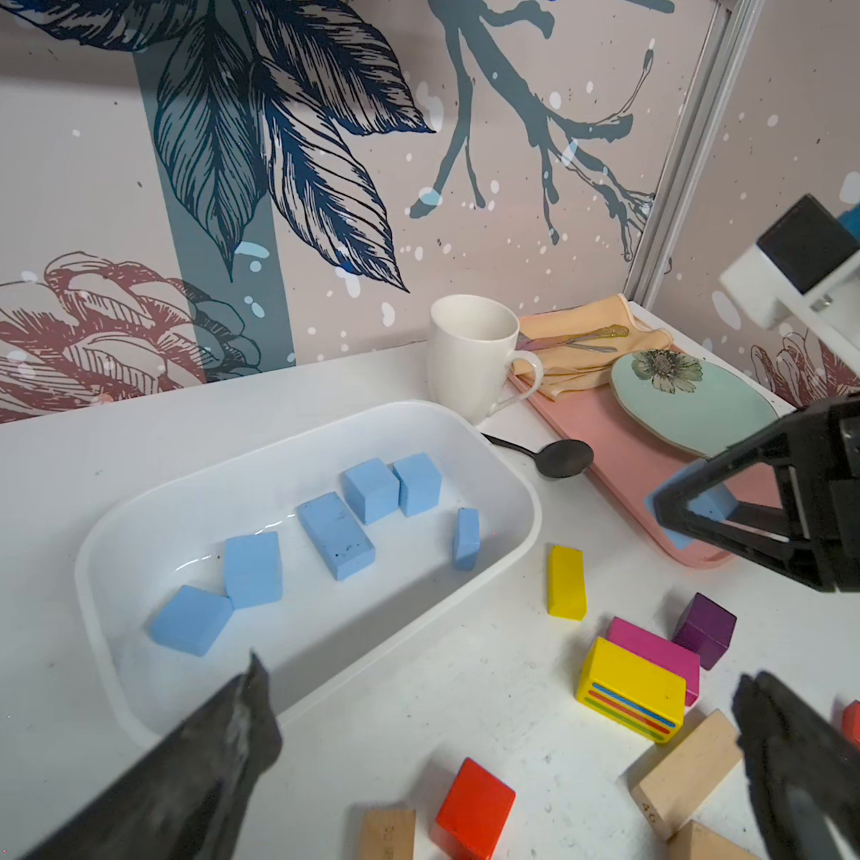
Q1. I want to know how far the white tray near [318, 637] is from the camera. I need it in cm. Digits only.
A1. 30.2

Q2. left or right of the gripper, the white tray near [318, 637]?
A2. left

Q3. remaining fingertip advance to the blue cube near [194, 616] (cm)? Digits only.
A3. 14.1

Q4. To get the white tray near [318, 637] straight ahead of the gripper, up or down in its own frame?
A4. down

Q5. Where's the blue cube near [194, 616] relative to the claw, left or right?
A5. left

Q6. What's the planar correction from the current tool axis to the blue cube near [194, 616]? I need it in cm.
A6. left by 17.8; down by 13.5

